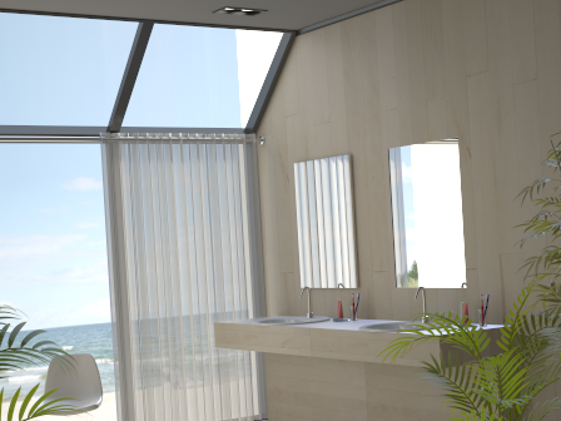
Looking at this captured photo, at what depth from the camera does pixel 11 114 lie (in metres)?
17.4

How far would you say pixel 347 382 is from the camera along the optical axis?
7.10 metres

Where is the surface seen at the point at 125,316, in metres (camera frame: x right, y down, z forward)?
(-1.04, 0.71, 7.50)

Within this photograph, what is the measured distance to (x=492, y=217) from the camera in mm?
6114

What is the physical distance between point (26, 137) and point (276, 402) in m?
2.51

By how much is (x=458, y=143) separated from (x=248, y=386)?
2634 millimetres

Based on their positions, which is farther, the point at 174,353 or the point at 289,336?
the point at 174,353

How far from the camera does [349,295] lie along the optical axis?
7.28 metres

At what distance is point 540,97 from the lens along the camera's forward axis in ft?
19.0

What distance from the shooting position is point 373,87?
22.9 feet

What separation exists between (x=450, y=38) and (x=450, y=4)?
19 cm

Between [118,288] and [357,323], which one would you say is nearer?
[357,323]

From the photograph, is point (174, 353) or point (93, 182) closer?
point (174, 353)

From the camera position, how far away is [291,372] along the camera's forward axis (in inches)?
302

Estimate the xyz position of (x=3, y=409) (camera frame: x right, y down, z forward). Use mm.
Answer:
(-4251, 3053, 17157)

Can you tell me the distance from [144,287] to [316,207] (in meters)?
1.28

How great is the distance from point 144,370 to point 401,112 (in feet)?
8.23

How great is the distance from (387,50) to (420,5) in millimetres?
394

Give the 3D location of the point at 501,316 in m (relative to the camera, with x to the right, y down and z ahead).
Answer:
(1.23, 0.59, 6.08)

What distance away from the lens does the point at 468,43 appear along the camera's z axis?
6235 millimetres

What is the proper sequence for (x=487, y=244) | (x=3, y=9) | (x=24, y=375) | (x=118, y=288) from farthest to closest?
(x=24, y=375)
(x=118, y=288)
(x=3, y=9)
(x=487, y=244)

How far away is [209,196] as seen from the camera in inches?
312

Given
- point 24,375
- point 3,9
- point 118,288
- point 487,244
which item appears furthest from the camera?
point 24,375
